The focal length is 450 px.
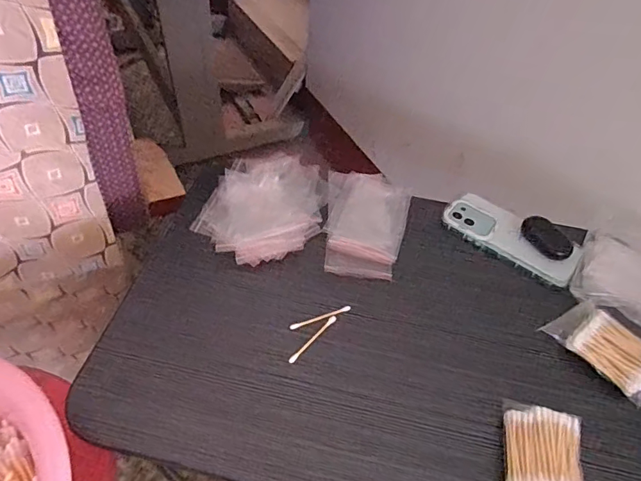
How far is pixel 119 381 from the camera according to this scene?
0.420 m

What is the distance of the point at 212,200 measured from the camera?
1.870 feet

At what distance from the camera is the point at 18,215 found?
53.0cm

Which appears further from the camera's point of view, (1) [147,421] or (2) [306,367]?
(2) [306,367]

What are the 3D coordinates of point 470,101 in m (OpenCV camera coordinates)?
(0.279, -0.258, 0.835)

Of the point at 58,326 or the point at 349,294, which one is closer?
the point at 349,294

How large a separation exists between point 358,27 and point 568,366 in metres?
0.926

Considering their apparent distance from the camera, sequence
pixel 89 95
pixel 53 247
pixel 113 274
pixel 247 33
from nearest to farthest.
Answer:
pixel 89 95
pixel 53 247
pixel 113 274
pixel 247 33

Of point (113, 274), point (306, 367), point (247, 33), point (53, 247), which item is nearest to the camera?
point (306, 367)

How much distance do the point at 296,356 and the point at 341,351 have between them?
0.151ft

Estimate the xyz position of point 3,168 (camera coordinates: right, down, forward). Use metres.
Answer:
(-0.343, -0.077, 0.487)

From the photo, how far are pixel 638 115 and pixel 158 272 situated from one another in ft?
2.080

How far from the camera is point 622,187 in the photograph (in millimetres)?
606

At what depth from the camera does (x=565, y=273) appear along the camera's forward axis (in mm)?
523

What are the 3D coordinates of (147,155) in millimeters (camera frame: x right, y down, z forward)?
(-267, -131, 692)

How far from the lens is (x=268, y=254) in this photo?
52.5 cm

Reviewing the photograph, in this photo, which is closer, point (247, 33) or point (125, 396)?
point (125, 396)

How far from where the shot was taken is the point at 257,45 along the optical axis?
1.830 metres

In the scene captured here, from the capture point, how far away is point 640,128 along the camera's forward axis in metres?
0.587

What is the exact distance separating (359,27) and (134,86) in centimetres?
89.9

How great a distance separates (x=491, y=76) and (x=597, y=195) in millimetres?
289

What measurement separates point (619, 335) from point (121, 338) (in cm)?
50.2

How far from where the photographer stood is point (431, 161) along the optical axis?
3.139 feet
